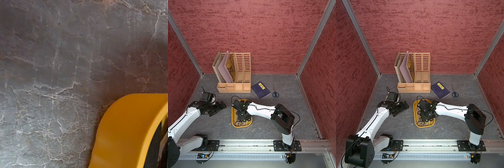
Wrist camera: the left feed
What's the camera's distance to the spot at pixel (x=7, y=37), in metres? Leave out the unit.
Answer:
0.160
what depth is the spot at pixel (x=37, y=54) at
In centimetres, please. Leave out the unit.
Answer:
17.5
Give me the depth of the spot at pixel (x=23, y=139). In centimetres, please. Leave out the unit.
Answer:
17.0
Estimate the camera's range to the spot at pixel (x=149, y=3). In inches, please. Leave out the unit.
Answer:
9.4
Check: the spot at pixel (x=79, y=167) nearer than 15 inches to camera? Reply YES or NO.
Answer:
YES
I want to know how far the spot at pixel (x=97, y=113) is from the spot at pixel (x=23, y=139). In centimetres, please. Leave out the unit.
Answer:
7.6
